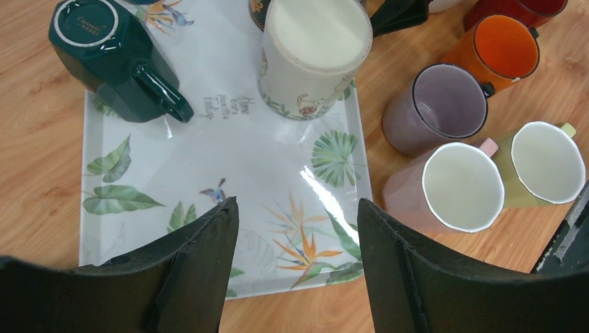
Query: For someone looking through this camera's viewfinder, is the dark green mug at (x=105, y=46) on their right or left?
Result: Left.
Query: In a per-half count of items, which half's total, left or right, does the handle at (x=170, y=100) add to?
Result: Left.
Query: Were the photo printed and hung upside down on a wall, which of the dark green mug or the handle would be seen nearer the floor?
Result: The dark green mug.
